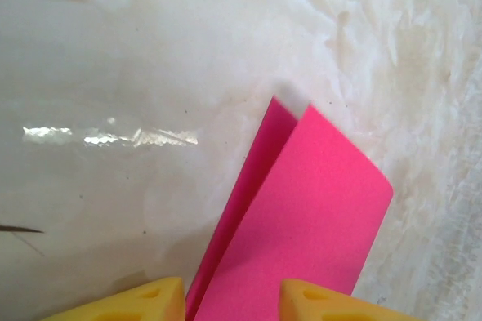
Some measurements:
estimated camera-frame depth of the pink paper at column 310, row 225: 12.7 centimetres.
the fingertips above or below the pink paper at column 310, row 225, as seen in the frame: Below.
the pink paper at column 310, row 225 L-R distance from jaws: Right: 3.1 centimetres.
